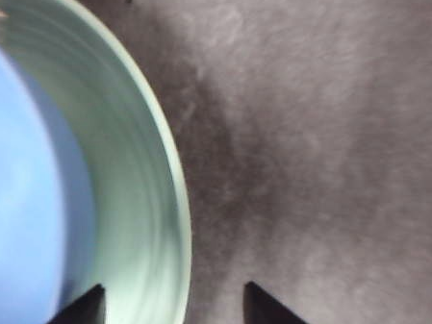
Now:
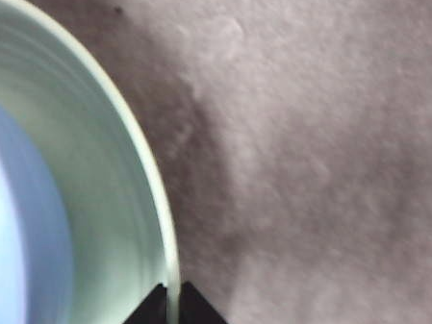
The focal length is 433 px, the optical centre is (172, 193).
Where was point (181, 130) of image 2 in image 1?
[185, 107]
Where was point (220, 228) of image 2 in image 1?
[221, 197]
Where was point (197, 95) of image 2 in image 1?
[201, 76]
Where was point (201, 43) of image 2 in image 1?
[205, 30]
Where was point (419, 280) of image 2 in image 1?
[399, 240]
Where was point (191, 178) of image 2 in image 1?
[195, 152]
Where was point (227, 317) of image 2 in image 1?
[226, 278]
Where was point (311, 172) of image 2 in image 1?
[303, 145]
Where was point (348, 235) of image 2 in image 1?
[336, 200]
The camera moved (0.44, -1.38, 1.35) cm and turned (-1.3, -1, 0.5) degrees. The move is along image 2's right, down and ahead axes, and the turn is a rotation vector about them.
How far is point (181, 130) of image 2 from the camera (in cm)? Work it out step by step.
Match in image 1: (185, 107)
Lens distortion: small
Without the rotation = (185, 107) rotated by (1.3, 1, -0.5) degrees = (192, 97)
Shift in y = 97 - 130 = -33 px
Pixels from centre = 97 - 193 = -96 px
Depth = (focal length × move down - pixels from centre × move ahead) / shift = (433 × (-1.38) - (-96) × 1.35) / (-33) = (-597.54 - (-129.6)) / (-33) = -467.94 / (-33) = 14.2 cm
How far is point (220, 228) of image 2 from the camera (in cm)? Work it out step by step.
Match in image 1: (221, 197)
Lens distortion: small
Without the rotation = (221, 197) rotated by (1.3, 1, -0.5) degrees = (229, 187)
Shift in y = 187 - 228 = -41 px
Pixels from centre = 187 - 193 = -6 px
Depth = (focal length × move down - pixels from centre × move ahead) / shift = (433 × (-1.38) - (-6) × 1.35) / (-41) = (-597.54 - (-8.1)) / (-41) = -589.44 / (-41) = 14.4 cm
